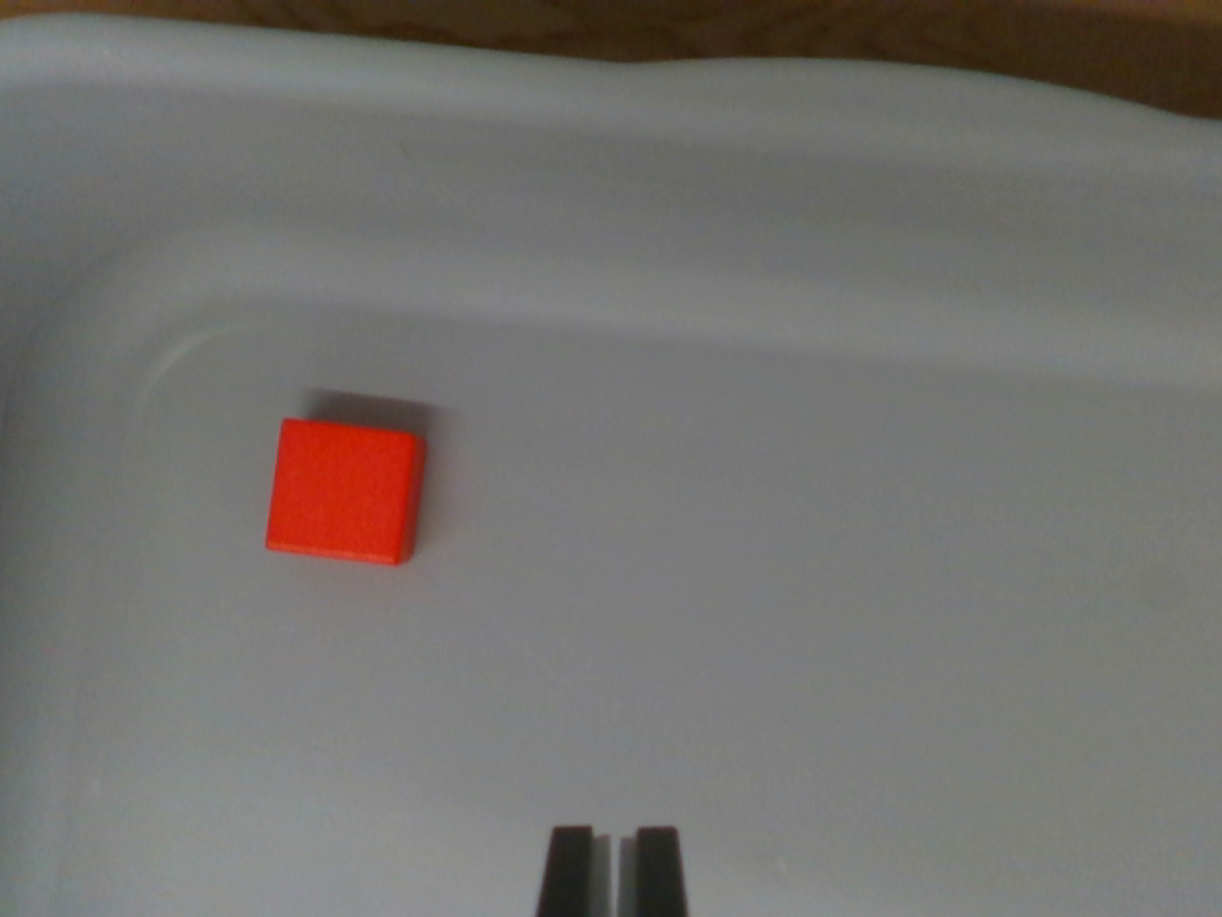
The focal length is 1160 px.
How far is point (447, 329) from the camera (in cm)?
40.5
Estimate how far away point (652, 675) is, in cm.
40.3
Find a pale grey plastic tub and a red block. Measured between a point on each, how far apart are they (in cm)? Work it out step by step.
Pale grey plastic tub: at (802, 230), depth ≈ 36.0 cm
Red block: at (344, 491), depth ≈ 38.4 cm
Offset across the image ≈ 16.8 cm
Depth offset = 38.4 - 36.0 = 2.4 cm
Straight-line distance = √(offset across the image² + depth offset²) = √(16.8² + 2.4²) = 17.0 cm
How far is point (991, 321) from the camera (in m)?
0.397
